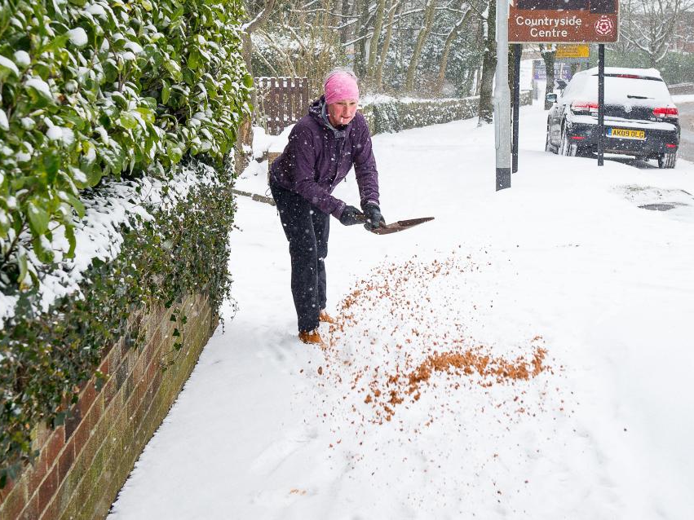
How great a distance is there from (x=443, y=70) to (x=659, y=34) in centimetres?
2885

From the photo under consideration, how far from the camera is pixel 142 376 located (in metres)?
3.43

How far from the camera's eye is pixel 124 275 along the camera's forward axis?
272 cm

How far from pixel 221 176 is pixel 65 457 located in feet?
9.39

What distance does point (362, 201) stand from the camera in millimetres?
4902

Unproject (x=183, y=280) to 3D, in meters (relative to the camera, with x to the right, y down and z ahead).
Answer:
(-0.87, 0.11, 3.89)

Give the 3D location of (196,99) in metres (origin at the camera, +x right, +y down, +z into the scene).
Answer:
(-0.82, -0.88, 4.00)

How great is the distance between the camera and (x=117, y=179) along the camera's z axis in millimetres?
3318

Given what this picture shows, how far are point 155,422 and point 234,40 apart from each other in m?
2.55

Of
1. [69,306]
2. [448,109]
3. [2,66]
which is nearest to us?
[2,66]

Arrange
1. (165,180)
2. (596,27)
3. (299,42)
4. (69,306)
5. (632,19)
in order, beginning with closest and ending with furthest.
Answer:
1. (69,306)
2. (165,180)
3. (596,27)
4. (299,42)
5. (632,19)

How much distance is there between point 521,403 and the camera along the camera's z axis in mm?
3827

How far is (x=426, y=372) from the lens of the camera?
425 centimetres

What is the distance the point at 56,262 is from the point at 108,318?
1.74 feet

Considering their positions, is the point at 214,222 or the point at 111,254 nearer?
the point at 111,254

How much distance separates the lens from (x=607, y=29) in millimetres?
12348

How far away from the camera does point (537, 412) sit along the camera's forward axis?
3731 millimetres

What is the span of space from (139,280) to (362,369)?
6.17 ft

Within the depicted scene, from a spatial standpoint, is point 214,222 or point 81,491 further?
point 214,222

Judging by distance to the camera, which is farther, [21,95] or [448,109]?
[448,109]

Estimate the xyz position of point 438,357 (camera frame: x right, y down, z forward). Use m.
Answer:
(0.55, 0.59, 4.46)

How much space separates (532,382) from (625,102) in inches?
432

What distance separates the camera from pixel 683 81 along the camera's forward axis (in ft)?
180
